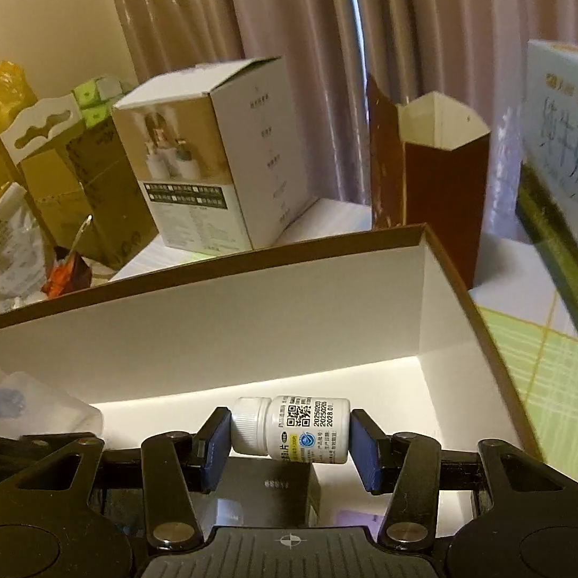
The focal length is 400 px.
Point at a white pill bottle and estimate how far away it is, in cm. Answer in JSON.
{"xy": [286, 428], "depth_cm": 13.3}
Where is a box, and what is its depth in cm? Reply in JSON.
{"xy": [209, 135], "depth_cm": 30.4}
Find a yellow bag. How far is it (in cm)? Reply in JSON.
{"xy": [2, 92], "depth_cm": 91.8}
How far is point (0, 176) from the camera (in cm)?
103.0
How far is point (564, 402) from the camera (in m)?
0.236
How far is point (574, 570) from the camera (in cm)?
4.0
